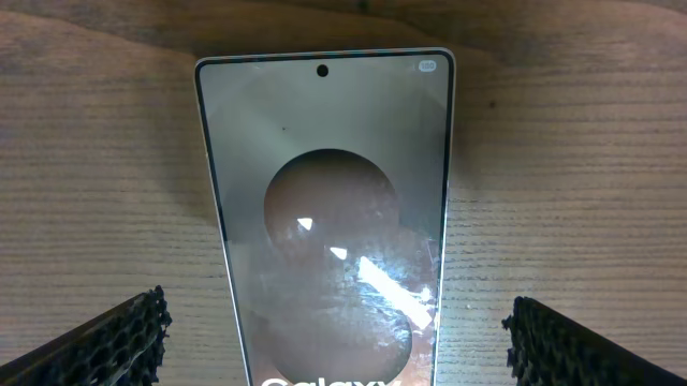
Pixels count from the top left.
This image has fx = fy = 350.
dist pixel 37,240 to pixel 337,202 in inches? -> Best guess: 4.5 inches.
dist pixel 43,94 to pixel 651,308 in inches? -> Best guess: 9.5 inches.
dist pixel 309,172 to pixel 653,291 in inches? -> Best guess: 5.9 inches.
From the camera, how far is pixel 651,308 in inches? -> Its depth is about 5.7 inches.
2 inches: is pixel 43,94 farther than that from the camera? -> yes
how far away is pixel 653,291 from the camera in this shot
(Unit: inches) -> Close to 5.6 inches.
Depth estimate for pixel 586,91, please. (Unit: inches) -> Somewhere near 4.5 inches.
